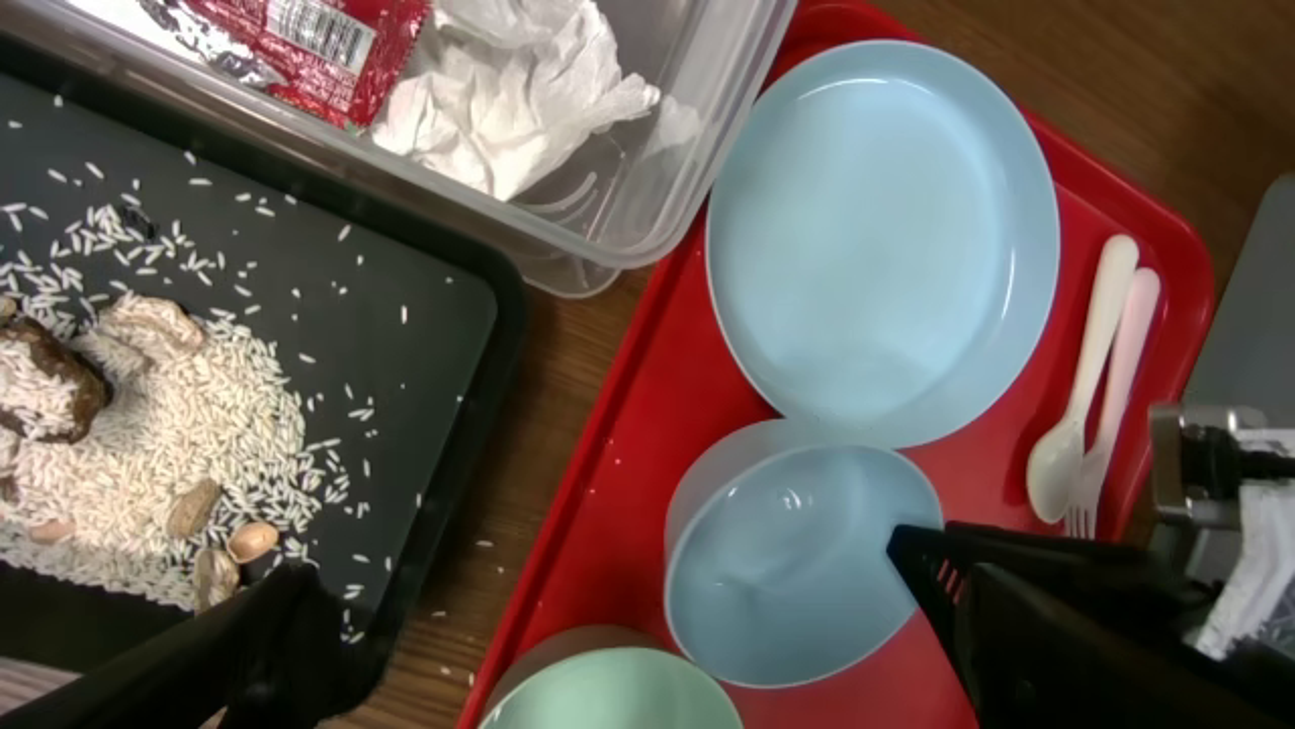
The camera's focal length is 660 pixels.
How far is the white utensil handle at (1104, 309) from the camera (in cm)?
35.2
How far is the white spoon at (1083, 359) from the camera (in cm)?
35.0
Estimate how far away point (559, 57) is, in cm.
25.5
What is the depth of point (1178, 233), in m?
0.350
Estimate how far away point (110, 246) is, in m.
0.240
